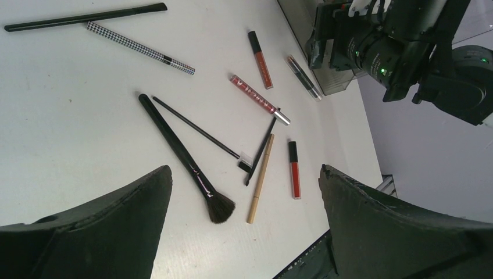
The tan pencil at (260,180) lies roughly 25 centimeters from the fingertips.
The brush at (183,154) lies roughly 18 centimeters from the fingertips.
